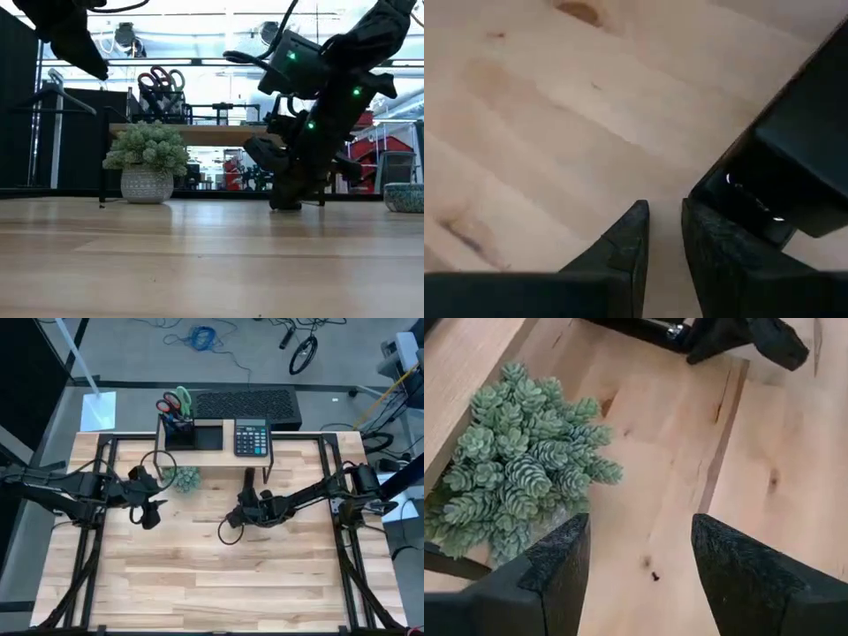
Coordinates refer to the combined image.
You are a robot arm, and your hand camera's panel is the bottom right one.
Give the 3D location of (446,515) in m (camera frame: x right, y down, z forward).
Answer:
(-0.109, 0.022, 0.177)

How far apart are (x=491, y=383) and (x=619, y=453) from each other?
6.24 inches

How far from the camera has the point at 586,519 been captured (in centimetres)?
10.1

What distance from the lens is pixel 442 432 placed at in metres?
0.176

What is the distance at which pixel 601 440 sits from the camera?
22.9 cm

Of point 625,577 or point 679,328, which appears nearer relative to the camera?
point 625,577

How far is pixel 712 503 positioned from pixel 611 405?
151mm

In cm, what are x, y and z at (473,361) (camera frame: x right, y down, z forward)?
(-10.4, -7.4, 19.7)

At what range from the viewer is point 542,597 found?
0.056 meters

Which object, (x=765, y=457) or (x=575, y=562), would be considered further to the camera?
(x=765, y=457)

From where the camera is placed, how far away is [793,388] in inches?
13.93

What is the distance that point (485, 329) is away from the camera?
0.208 m

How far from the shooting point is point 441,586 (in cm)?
28.6

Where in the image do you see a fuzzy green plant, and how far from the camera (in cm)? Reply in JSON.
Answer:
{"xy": [518, 475], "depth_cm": 17.9}

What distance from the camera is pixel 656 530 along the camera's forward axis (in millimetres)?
298

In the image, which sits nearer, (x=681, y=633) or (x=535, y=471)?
(x=535, y=471)

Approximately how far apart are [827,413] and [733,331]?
0.129 metres

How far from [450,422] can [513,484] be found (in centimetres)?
5.2
